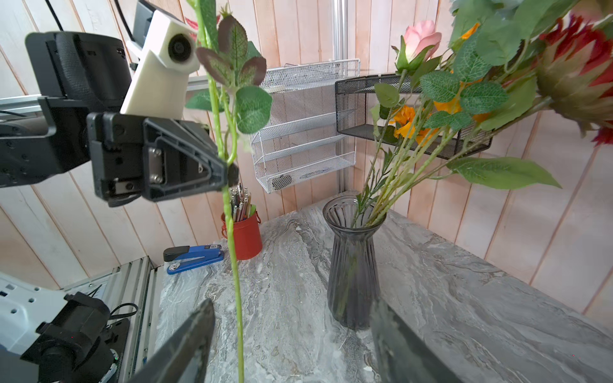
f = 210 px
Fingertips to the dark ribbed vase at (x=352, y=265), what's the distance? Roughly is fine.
28cm
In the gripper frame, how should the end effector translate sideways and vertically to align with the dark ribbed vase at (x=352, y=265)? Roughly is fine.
9cm to the right, 17cm down
